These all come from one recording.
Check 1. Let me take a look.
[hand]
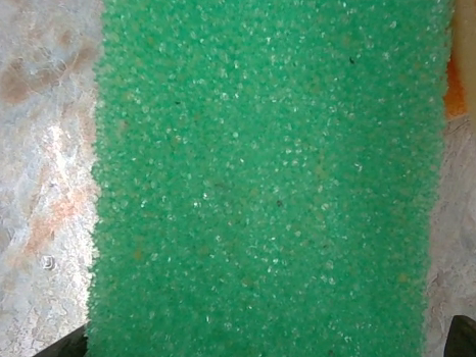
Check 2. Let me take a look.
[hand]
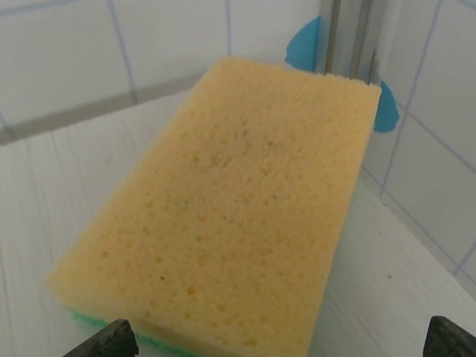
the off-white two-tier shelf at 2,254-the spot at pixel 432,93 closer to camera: off-white two-tier shelf at 2,254
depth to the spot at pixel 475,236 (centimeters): 27
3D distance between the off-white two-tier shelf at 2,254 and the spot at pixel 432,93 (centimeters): 26
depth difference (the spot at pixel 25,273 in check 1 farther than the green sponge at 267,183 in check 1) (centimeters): 3
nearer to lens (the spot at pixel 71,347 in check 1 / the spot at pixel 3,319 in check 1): spot at pixel 71,347 in check 1
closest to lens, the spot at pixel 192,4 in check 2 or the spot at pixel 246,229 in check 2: spot at pixel 246,229 in check 2
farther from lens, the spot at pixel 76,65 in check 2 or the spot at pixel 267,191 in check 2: spot at pixel 76,65 in check 2
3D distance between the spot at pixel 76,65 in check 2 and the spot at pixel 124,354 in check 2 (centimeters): 20
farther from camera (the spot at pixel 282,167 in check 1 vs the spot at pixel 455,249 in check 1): spot at pixel 455,249 in check 1
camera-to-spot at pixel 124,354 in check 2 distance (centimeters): 9
